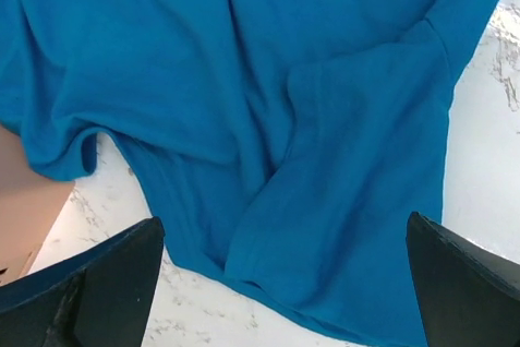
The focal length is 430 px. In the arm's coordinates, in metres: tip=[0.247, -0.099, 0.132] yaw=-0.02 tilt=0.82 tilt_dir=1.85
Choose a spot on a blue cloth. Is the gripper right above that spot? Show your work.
Blue cloth: pixel (267, 60)
Spot straight below the gripper: (336, 189)
Gap right in the picture ≈ -0.046 m
Gap up in the picture ≈ 0.075 m
Picture right, in the arm's axes = (cos(yaw), sin(yaw)) = (cos(-0.02), sin(-0.02)) = (1.000, -0.020)
Picture up, in the arm's axes = (-sin(yaw), cos(yaw)) = (0.020, 1.000)
Move = gap right × picture right + gap up × picture up = -0.046 × (1.000, -0.020) + 0.075 × (0.020, 1.000) = (-0.044, 0.076) m
Goal = tip + move = (0.247, -0.099) + (-0.044, 0.076) = (0.203, -0.023) m
Distance to move = √((-0.044)² + 0.076²) = 0.088 m
Lined up (within 0.02 m)? 0.088 ≥ 0.02, so no
